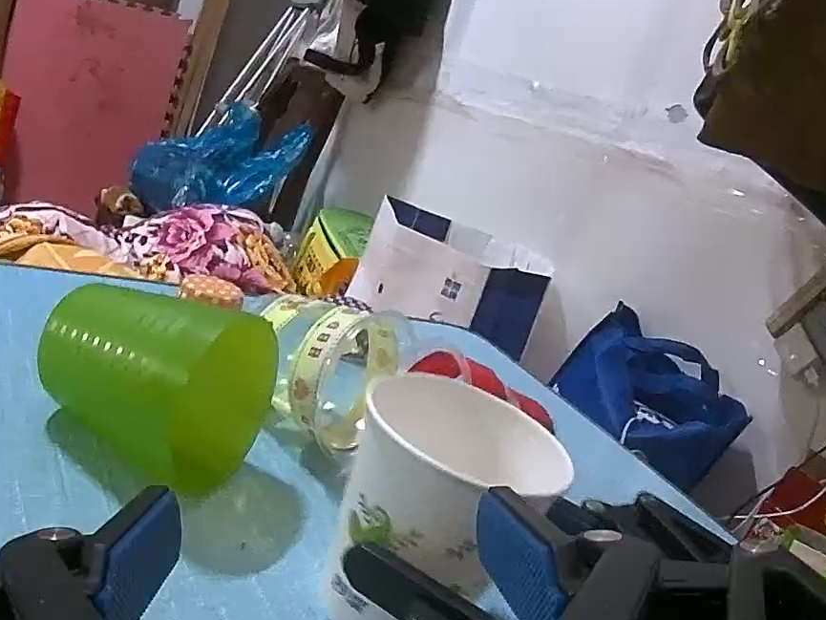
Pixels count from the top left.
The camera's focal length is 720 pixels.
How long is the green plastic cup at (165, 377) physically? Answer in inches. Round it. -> roughly 4in
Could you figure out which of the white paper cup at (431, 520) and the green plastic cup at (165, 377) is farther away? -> the green plastic cup
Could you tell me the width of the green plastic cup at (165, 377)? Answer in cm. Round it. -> roughly 7cm
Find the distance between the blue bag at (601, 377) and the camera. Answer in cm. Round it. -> roughly 81cm
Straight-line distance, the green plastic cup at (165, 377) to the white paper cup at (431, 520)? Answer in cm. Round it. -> roughly 11cm
